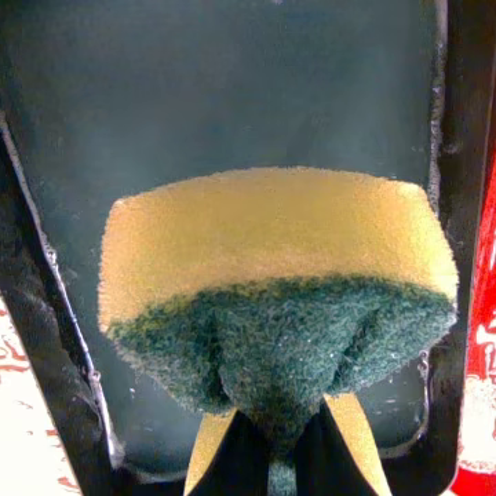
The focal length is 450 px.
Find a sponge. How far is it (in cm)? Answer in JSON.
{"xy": [279, 274], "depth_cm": 5.5}
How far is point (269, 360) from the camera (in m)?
0.065
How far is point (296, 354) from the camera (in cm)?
6.5
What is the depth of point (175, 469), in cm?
26.3
